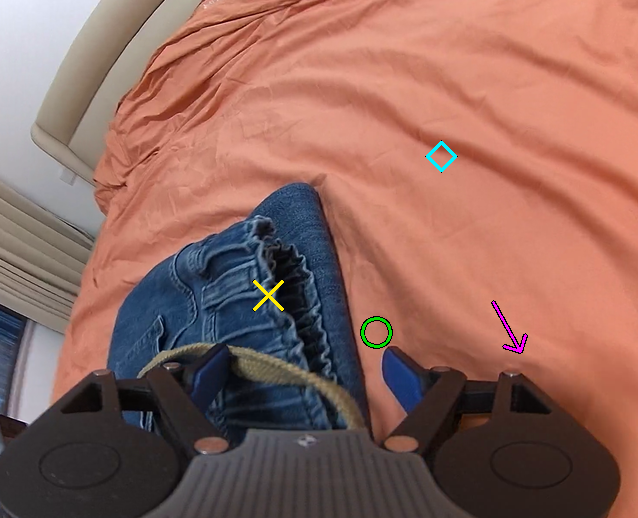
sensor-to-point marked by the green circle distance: 151 mm
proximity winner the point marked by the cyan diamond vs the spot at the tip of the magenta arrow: the spot at the tip of the magenta arrow
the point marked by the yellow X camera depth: 145 mm
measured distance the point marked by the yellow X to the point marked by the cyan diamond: 123 mm
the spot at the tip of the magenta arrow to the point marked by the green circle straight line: 69 mm
